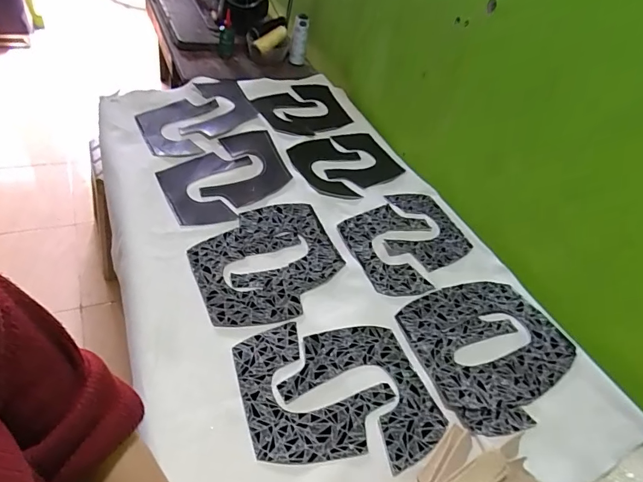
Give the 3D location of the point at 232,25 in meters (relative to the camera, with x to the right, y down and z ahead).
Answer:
(-0.265, -0.639, 1.233)

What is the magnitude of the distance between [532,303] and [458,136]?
0.895 meters

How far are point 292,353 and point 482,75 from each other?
0.931 m

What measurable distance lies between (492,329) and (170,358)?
474mm

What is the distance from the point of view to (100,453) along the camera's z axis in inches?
11.30

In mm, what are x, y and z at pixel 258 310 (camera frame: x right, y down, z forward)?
(-94, 103, 618)

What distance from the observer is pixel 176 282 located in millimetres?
595

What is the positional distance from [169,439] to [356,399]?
23.2 centimetres

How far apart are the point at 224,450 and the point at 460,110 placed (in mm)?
1171

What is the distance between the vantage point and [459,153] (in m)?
1.577

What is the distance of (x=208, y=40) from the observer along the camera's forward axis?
1.194 metres

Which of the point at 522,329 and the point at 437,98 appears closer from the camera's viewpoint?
the point at 522,329

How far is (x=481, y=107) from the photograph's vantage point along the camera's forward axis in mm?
1313

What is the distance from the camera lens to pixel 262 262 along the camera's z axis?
0.683 meters

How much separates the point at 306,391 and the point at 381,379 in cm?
10.0

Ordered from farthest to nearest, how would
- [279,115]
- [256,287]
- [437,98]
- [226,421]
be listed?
[437,98] > [279,115] > [256,287] > [226,421]

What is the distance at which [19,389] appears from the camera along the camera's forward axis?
0.235 metres

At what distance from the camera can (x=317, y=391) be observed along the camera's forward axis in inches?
21.55

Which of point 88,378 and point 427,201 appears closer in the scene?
point 88,378

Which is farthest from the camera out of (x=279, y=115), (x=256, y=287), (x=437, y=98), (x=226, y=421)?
(x=437, y=98)

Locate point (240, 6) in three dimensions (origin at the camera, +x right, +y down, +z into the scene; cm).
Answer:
(-23.1, -66.6, 118.2)

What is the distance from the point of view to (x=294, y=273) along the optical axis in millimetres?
668

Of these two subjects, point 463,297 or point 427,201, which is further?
point 427,201
